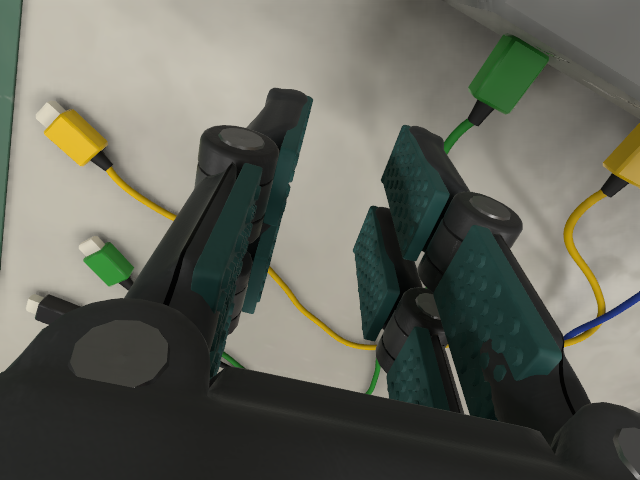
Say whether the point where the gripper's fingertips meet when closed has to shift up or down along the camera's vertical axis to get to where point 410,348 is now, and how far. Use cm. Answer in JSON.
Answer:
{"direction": "down", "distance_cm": 3.6}

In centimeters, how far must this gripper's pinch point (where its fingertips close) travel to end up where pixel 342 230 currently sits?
12.7

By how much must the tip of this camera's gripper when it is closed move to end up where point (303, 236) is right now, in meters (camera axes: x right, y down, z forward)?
(-0.015, 0.008, 0.130)

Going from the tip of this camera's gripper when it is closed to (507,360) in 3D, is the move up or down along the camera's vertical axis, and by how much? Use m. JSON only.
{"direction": "down", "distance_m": 0.029}

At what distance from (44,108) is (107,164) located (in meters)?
0.038

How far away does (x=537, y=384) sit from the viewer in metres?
0.059

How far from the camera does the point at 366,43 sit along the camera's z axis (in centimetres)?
19.9

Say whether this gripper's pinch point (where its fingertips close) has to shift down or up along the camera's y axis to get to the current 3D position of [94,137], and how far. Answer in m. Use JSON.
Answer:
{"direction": "up", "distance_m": 0.043}

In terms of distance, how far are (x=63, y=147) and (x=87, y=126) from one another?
16 millimetres

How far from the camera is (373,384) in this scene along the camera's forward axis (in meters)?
0.323

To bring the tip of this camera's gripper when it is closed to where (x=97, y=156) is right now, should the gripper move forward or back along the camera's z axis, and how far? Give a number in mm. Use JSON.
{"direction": "forward", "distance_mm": 95}

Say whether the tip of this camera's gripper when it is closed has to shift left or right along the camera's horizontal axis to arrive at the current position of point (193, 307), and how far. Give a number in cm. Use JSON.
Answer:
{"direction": "left", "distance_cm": 2.0}

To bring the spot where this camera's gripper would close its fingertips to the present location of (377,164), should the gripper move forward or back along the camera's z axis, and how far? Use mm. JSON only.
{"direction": "forward", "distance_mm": 103}

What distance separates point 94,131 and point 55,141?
19 mm

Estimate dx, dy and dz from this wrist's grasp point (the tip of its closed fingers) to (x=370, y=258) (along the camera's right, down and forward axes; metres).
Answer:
(0.011, 0.016, 0.004)

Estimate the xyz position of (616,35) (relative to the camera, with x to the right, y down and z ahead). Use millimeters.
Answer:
(83, -58, 119)

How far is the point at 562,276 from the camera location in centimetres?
26.9

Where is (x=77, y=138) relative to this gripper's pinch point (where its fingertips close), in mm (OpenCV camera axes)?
(-129, -42, 87)

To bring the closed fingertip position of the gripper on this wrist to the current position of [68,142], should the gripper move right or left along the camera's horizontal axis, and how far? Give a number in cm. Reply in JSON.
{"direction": "left", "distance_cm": 13.4}

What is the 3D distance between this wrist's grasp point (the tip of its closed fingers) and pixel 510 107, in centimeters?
8.8
